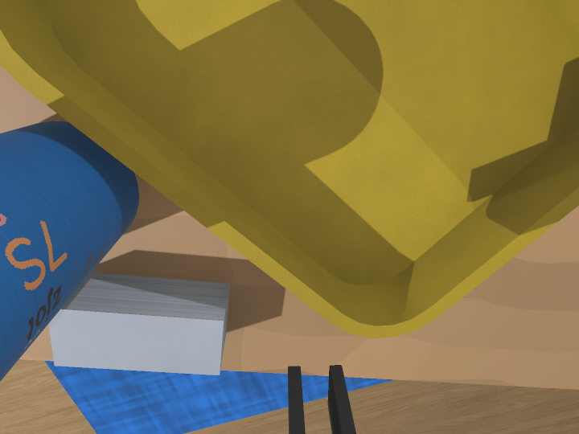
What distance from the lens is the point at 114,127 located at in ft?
0.49

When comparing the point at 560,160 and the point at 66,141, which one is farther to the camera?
the point at 560,160

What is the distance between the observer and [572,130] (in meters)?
0.18

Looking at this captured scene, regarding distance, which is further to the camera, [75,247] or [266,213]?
[266,213]

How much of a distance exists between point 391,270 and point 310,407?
133.6 centimetres

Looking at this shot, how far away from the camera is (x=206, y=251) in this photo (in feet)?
0.69

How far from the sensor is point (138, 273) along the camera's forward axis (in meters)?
0.21

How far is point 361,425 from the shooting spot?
1.42 m

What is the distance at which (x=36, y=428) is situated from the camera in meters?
1.35

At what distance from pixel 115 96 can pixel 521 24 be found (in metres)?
0.19

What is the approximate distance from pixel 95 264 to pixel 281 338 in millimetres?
126

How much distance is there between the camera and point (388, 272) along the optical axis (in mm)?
217

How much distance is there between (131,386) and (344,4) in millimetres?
254

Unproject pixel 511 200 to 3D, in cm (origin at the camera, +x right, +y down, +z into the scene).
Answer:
(11.0, -0.8, 18.8)

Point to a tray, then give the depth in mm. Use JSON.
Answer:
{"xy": [329, 131], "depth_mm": 184}

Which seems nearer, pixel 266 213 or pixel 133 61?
pixel 133 61

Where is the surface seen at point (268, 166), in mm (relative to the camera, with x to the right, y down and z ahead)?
(-11, -25, 190)

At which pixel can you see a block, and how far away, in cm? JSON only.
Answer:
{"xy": [142, 325], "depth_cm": 18.6}

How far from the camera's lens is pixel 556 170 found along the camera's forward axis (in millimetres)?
178
